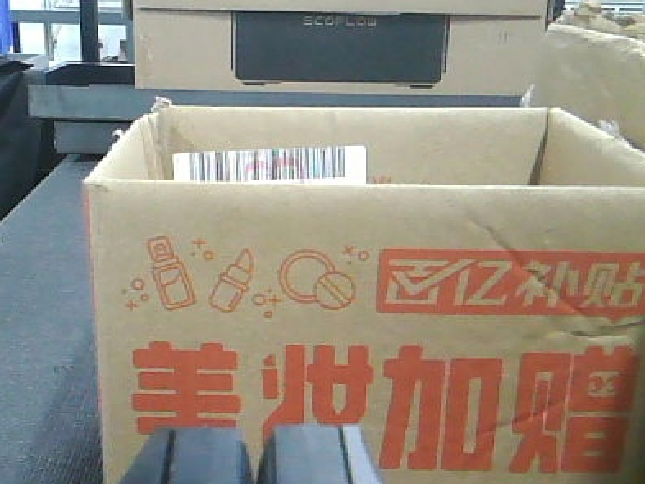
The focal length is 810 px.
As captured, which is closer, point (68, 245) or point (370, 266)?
point (370, 266)

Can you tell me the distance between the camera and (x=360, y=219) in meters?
0.27

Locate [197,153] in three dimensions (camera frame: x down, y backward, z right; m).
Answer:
(-0.045, -0.404, -0.062)

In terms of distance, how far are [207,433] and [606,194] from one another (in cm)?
20.5

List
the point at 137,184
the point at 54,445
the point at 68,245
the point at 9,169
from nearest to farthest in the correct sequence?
the point at 137,184, the point at 54,445, the point at 68,245, the point at 9,169

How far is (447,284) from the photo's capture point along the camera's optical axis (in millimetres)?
275

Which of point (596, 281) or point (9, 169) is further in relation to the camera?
point (9, 169)

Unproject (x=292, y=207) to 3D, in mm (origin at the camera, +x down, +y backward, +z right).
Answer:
(-11, -264, -10)

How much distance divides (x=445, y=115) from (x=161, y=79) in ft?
1.90

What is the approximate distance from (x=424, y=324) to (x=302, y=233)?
0.05 m

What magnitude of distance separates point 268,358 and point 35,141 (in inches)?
33.39

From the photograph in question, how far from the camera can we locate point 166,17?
90.0cm

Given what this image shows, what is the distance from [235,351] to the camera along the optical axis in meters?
0.28

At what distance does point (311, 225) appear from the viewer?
26.6cm

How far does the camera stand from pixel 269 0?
2.960 ft

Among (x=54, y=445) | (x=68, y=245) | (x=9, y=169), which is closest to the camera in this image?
(x=54, y=445)

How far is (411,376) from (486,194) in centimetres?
6.9

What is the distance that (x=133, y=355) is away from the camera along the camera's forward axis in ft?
0.92

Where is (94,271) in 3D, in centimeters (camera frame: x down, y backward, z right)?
(1.0, -27.0, -7.7)

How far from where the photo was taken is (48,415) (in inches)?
16.26

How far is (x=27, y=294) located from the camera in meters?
0.56

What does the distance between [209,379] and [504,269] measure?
0.11 metres

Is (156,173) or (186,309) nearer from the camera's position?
(186,309)
